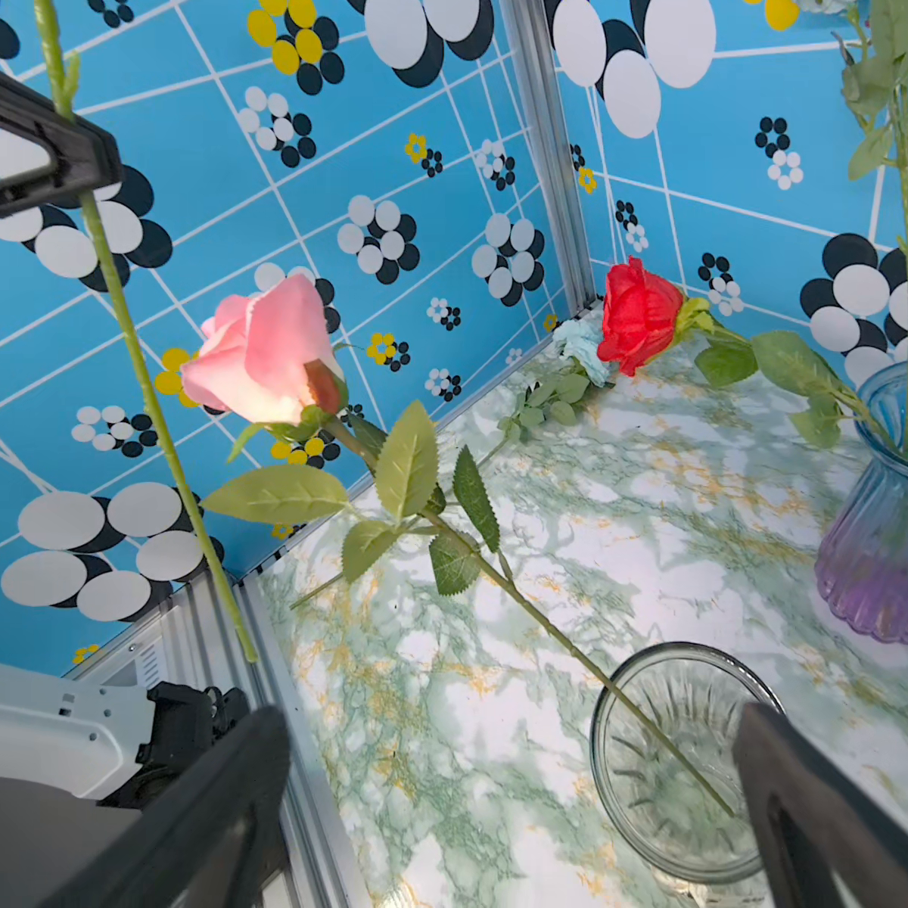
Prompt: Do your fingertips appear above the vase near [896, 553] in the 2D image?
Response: No.

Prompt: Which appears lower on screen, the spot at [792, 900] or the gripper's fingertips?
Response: The spot at [792, 900].

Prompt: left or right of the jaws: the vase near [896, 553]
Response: Right.

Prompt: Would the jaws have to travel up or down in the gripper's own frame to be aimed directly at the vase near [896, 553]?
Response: Down.

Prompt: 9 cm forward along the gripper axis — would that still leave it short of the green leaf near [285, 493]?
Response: Yes.

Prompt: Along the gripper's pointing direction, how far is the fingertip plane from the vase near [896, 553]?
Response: 23.4 cm.

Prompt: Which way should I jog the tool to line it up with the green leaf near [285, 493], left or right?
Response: Left.

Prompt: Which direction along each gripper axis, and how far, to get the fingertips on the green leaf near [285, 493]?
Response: Left: 9.6 cm / down: 3.0 cm / forward: 12.8 cm.

